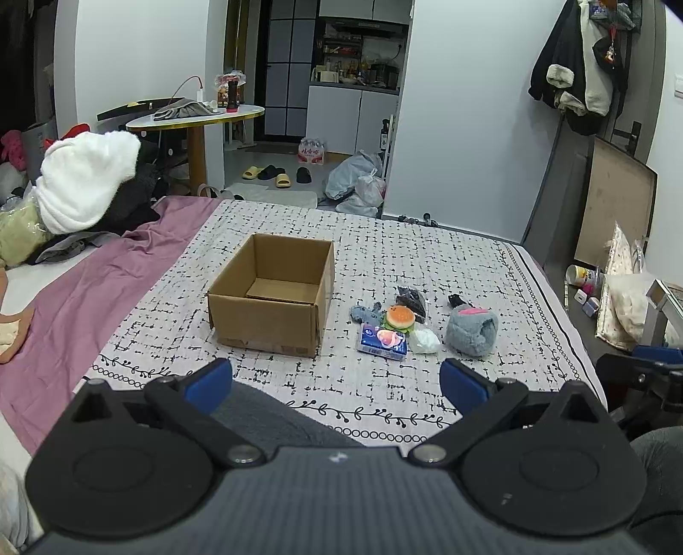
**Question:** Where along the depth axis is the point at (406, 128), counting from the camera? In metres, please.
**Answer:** 1.511 metres

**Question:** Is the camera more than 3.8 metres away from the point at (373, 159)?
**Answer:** No

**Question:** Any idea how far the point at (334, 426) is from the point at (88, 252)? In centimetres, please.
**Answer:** 74.1 centimetres

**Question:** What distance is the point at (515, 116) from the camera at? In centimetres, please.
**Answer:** 132.8 centimetres

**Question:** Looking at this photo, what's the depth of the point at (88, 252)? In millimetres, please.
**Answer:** 635 millimetres

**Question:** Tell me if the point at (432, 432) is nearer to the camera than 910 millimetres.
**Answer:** Yes

